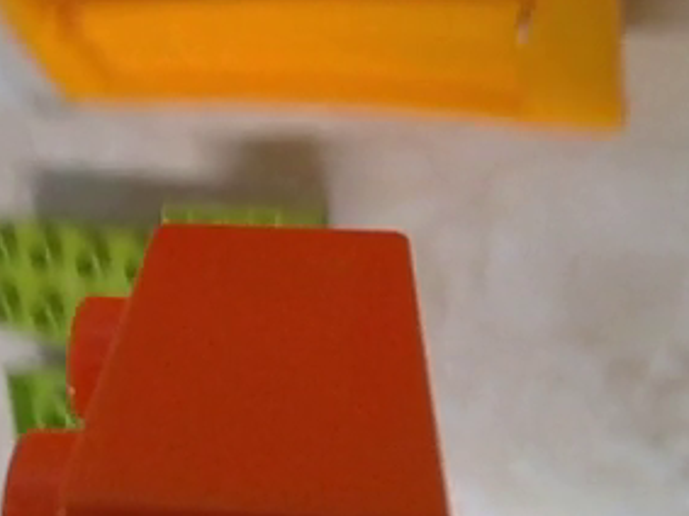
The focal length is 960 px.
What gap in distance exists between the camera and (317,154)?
22.6 centimetres

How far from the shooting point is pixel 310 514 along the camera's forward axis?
0.050 m

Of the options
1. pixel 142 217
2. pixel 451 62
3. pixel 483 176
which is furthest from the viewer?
pixel 142 217

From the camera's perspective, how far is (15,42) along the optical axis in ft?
0.653

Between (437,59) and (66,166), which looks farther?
(66,166)

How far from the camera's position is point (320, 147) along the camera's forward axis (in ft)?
0.740

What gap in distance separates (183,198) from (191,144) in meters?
0.014

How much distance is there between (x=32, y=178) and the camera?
0.267m

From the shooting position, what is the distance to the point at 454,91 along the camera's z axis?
174 millimetres

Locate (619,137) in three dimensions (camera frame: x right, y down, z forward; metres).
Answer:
(0.052, -0.023, 0.197)

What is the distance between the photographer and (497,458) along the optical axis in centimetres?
21.7

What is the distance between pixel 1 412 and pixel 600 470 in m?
0.180

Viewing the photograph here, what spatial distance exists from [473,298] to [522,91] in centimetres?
6.0

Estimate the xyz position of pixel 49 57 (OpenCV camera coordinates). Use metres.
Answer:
(-0.062, -0.043, 0.199)

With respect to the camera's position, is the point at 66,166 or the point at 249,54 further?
the point at 66,166

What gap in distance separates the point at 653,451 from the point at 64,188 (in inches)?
6.43

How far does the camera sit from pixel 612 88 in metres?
0.159

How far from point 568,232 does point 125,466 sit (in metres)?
0.163

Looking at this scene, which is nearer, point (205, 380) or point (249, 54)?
point (205, 380)

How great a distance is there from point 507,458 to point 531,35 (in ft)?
0.326

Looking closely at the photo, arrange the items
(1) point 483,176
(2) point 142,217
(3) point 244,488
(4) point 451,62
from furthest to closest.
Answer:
1. (2) point 142,217
2. (1) point 483,176
3. (4) point 451,62
4. (3) point 244,488

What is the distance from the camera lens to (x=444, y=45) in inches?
6.56

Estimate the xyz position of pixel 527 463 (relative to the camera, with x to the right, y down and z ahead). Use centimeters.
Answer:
(3.9, 4.5, 21.4)
